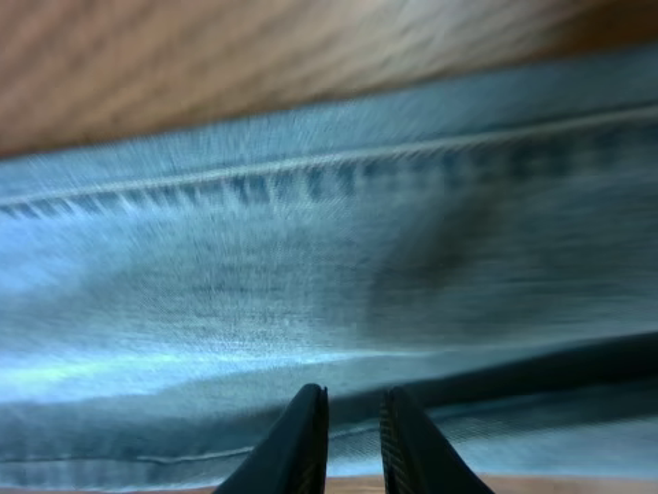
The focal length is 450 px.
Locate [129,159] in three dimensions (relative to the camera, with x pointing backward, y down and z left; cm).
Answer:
(-14.8, -2.8, 6.5)

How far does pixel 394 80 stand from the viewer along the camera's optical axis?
0.343ft

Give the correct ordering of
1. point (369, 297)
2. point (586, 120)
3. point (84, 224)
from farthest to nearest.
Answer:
point (84, 224)
point (369, 297)
point (586, 120)

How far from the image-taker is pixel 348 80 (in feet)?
0.354

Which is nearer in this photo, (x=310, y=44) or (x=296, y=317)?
(x=310, y=44)

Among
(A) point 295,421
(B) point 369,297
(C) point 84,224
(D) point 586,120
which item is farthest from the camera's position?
(C) point 84,224

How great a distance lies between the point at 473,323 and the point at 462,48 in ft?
0.254

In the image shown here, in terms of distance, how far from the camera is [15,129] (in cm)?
16.1

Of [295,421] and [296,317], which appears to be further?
[296,317]

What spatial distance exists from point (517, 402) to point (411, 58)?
112 millimetres

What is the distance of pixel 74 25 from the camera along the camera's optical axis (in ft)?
0.419

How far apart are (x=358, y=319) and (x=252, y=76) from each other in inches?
3.16

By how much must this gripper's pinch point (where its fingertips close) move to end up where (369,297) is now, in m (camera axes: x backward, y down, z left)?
(-0.046, -0.019, -0.008)

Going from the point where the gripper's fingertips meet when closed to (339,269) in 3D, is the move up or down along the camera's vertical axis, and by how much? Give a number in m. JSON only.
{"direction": "up", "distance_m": 0.027}

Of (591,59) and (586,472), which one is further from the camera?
(586,472)

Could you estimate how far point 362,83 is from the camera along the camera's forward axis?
0.108m

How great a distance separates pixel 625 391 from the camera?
12.7 centimetres

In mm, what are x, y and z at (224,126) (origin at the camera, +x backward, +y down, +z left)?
(-128, -34, 30)

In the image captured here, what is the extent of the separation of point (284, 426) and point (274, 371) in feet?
0.330

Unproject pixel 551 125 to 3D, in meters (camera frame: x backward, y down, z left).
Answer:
(-0.098, -0.028, -0.051)

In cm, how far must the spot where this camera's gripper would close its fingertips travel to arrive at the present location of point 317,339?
6.3

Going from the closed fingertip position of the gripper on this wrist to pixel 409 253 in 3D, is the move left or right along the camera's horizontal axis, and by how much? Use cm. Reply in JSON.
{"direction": "right", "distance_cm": 1.9}

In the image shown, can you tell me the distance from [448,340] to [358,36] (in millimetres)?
92

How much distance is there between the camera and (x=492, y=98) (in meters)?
0.099

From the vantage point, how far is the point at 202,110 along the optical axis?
128mm

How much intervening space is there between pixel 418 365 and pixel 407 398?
0.068 metres

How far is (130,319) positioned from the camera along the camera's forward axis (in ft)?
0.606
